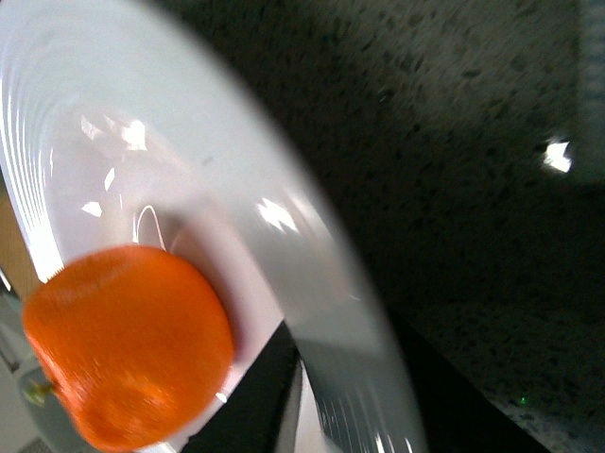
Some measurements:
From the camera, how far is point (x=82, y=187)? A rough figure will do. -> approximately 0.15 metres
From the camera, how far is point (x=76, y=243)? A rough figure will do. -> approximately 0.17 metres
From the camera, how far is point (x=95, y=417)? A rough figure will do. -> approximately 0.10 metres
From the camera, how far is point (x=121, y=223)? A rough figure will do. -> approximately 0.16 metres
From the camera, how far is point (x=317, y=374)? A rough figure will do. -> approximately 0.08 metres
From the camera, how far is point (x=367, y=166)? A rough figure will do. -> approximately 0.09 metres
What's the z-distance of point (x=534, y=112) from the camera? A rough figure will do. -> approximately 0.06 metres
